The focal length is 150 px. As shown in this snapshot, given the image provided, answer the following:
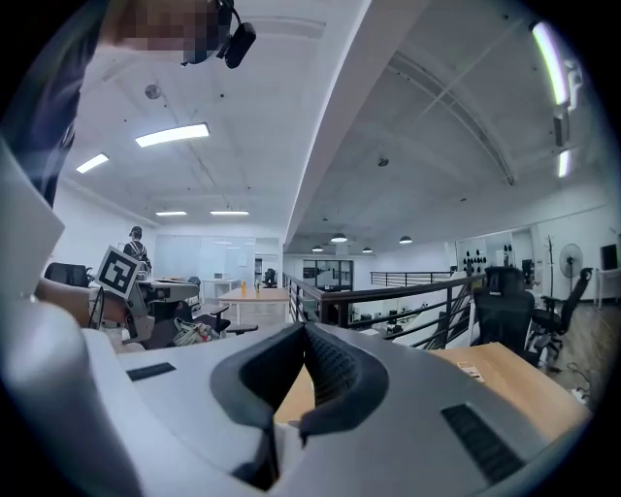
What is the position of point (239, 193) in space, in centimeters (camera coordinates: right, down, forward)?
(-222.7, -181.9, 426.2)

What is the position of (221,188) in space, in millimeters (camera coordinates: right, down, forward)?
(-2661, -1886, 3906)

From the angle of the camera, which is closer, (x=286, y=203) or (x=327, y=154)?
(x=327, y=154)

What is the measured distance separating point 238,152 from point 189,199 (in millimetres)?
2930

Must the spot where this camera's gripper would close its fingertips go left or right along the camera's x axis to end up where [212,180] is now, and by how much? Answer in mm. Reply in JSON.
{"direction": "left", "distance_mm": 2542}

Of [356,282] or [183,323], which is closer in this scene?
[183,323]

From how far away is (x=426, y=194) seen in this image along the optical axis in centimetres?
373.2

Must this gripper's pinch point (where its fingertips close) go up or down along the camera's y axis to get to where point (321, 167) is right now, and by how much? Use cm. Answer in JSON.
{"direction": "up", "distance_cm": 85.3}

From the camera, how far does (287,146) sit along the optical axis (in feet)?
8.373

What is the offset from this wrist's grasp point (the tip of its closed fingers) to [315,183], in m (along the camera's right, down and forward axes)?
(0.085, -0.812, 1.479)

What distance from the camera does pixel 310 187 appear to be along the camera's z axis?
5.474 feet

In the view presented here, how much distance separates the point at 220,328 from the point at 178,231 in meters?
4.876

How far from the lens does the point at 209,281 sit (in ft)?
12.817

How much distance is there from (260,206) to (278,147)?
2.825 meters

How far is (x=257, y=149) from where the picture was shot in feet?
8.436

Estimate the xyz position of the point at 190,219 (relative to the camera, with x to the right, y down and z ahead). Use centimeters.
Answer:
(-428.7, -111.5, 442.8)

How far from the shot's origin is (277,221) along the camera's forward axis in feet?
17.519

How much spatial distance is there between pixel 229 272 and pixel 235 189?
2.663 m

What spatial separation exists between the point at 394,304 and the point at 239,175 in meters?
9.236

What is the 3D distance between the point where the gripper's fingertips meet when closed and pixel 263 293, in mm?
2336

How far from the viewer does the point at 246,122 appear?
6.304 feet

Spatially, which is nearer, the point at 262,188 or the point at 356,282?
the point at 262,188

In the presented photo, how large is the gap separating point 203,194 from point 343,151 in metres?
4.303

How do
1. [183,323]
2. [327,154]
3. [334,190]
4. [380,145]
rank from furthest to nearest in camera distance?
1. [334,190]
2. [380,145]
3. [327,154]
4. [183,323]

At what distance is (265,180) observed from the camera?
367.5 cm

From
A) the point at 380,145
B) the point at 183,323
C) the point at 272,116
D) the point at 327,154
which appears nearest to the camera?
the point at 183,323

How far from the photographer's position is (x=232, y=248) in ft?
15.460
